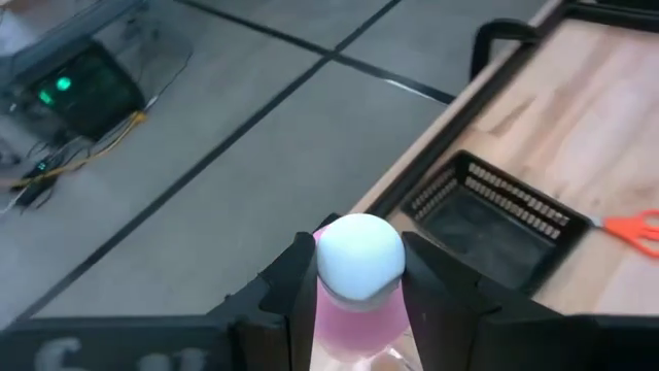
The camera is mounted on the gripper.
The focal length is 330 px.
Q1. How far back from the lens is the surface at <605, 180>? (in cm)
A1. about 38.8 centimeters

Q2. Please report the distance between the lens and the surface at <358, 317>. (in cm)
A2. about 11.2 centimeters

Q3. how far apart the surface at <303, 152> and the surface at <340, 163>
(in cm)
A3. about 23.0 centimeters

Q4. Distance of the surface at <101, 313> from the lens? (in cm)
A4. about 151.8 centimeters

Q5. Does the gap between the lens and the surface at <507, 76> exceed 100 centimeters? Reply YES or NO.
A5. NO

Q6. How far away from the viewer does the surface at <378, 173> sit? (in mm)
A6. about 1519 millimeters

